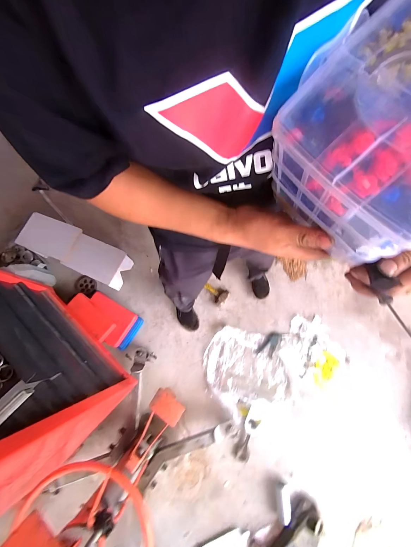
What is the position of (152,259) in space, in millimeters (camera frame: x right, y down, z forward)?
(-323, -84, 1404)

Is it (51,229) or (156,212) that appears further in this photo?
(51,229)

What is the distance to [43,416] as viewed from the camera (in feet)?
1.783

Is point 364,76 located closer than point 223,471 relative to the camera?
Yes

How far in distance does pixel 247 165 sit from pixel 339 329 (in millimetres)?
1263

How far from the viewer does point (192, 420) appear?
1.202m

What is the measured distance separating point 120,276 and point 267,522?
136.6 centimetres

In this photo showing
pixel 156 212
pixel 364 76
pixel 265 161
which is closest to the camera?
pixel 364 76

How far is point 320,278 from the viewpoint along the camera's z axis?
4.435ft

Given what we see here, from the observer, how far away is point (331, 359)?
1.214m

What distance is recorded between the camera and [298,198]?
0.827ft

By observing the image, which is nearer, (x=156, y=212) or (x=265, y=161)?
(x=265, y=161)

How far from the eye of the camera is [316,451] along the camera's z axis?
1.096 meters

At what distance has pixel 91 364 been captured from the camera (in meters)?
0.925

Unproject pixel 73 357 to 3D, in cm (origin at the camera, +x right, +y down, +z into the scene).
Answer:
(-48.4, 30.7, 84.9)

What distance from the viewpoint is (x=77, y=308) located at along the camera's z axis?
1.175 m

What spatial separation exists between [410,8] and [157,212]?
0.964ft

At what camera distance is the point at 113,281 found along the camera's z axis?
127.8 cm

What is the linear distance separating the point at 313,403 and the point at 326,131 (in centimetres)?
129.8

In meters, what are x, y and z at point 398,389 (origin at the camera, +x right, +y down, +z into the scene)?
(0.977, 0.587, 1.178)

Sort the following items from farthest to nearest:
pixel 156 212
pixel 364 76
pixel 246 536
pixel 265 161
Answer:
pixel 246 536 > pixel 156 212 > pixel 265 161 > pixel 364 76

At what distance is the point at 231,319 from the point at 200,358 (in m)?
0.271

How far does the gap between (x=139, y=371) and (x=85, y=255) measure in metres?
0.655
